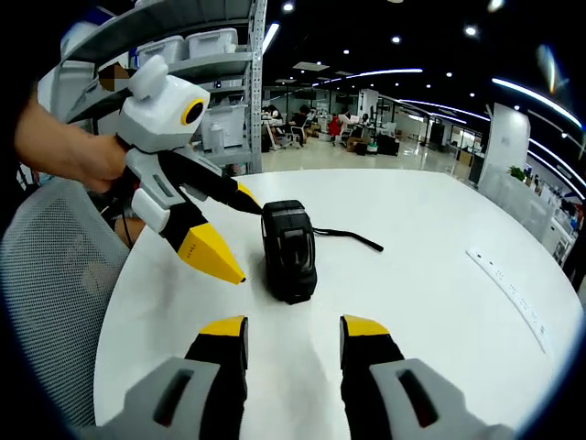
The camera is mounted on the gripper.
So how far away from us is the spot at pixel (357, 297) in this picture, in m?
0.20 m
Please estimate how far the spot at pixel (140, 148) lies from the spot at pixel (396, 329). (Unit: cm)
29 cm
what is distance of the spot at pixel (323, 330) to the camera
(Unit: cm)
17 cm
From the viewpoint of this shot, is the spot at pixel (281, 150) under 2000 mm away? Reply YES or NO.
NO
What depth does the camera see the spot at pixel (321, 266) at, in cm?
24 cm
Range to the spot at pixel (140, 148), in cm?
11 cm
